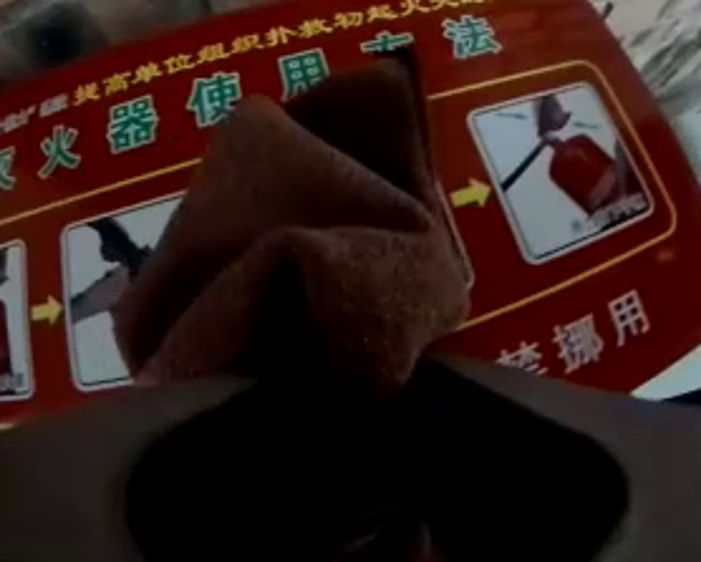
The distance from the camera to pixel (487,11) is 131 millimetres.
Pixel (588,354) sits 120 millimetres from the camera.
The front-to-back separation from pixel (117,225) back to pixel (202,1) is 28 millimetres.
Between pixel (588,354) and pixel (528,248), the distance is 42 millimetres.
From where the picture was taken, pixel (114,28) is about 155 millimetres away.
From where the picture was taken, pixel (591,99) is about 128 millimetres away.
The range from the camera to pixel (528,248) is 124 millimetres.
